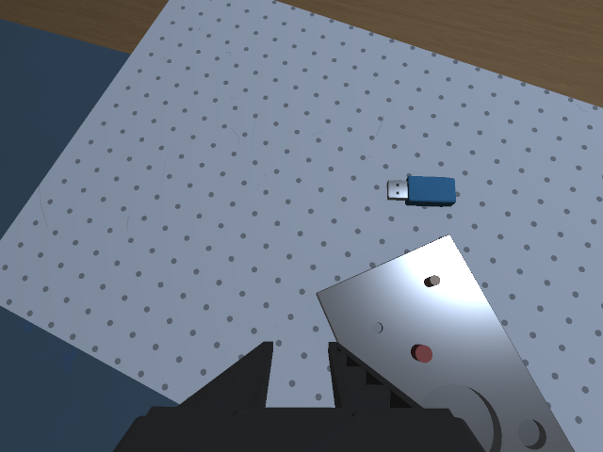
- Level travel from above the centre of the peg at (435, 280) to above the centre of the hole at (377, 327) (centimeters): 3.9
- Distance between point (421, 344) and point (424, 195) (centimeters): 8.7
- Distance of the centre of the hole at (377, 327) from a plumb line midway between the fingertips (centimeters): 4.2
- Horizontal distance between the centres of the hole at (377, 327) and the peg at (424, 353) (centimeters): 2.5
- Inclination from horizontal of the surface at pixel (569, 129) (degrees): 0
